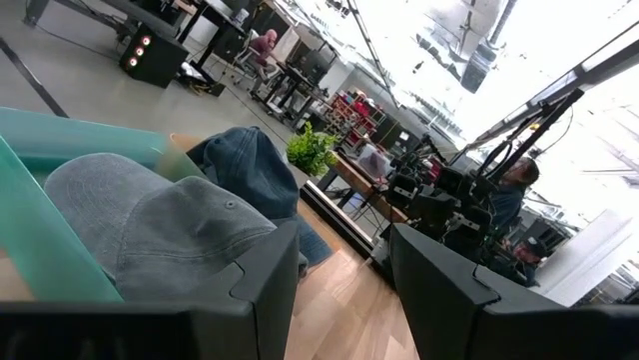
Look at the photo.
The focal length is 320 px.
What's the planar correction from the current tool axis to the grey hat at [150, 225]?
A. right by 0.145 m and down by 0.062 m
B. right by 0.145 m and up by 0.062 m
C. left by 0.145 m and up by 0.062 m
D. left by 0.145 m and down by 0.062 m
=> D.
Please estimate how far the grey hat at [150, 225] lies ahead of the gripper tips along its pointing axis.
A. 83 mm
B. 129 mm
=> B.
